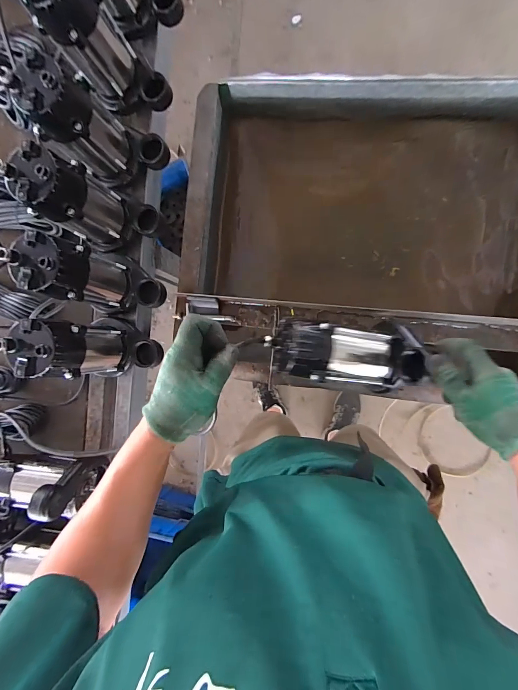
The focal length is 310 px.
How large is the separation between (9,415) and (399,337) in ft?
2.511

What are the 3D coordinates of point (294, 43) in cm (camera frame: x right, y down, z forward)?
(15.1, -127.1, 137.5)

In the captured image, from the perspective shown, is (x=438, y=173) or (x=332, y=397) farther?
(x=332, y=397)

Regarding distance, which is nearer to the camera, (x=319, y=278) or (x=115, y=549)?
(x=115, y=549)

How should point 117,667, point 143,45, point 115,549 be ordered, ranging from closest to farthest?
point 117,667 → point 115,549 → point 143,45

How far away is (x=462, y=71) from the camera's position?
49.11 inches

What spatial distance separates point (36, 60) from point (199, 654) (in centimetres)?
70.8

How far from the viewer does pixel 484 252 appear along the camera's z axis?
0.706m

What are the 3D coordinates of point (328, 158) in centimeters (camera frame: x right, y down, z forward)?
(16.5, -43.9, 75.5)

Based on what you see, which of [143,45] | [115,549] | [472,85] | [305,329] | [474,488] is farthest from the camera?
[474,488]

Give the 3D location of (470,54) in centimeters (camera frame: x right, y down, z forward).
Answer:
(81.1, -110.4, 122.1)

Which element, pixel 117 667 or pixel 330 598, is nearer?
pixel 117 667

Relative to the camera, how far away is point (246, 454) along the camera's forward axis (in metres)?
0.566

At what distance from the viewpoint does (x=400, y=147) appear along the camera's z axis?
70.0cm

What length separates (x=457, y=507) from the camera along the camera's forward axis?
1.236m

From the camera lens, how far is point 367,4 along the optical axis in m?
1.267

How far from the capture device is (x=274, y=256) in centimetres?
83.4

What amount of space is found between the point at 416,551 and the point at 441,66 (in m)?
1.713

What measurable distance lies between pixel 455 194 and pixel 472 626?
0.780 metres

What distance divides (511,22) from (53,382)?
6.181 ft

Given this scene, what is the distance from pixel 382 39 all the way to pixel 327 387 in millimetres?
1482

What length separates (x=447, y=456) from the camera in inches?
47.84

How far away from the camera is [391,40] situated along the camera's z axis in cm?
126.0
